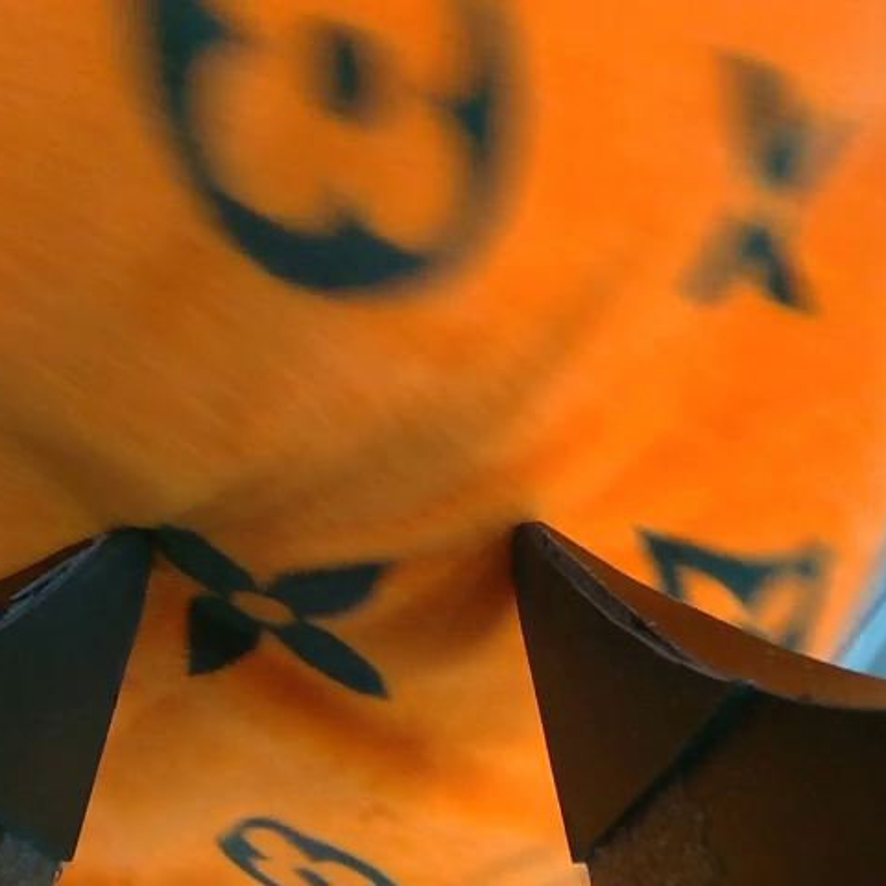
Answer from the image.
How far apart are the fingertips and the orange cloth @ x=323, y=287 in mm? -> 53
